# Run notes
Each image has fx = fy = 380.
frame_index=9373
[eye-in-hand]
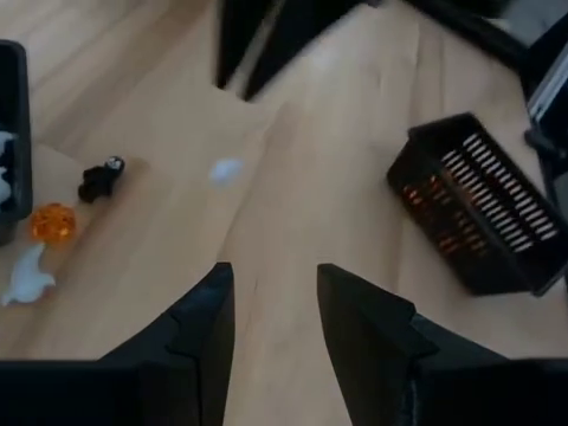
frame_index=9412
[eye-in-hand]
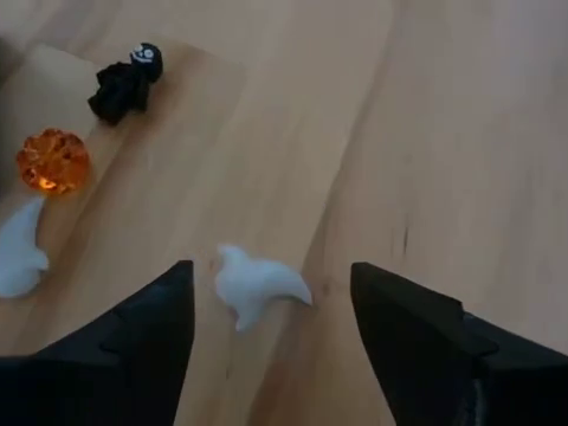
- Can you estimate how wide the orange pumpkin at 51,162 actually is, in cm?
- 2.3cm
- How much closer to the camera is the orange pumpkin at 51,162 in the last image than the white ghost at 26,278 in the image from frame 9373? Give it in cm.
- 6.6cm
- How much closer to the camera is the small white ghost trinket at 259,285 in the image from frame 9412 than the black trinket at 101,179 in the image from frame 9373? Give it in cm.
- 11.0cm
